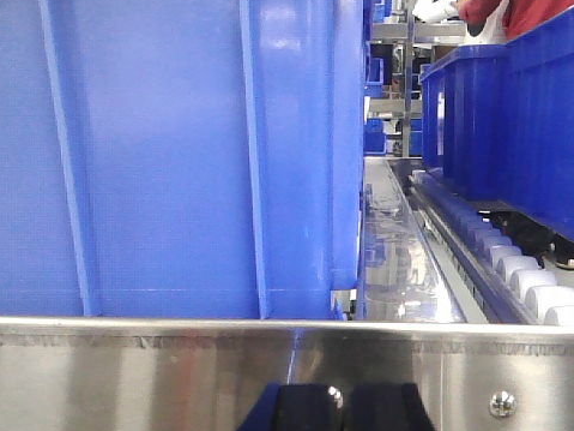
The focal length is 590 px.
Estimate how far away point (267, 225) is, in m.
0.234
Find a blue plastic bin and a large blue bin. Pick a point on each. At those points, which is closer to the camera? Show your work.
Blue plastic bin: pixel (461, 84), depth ≈ 68.2 cm
Large blue bin: pixel (137, 135), depth ≈ 20.9 cm
Depths: 20.9 < 68.2
Answer: large blue bin
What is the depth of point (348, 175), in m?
0.243
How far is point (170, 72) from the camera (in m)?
0.203
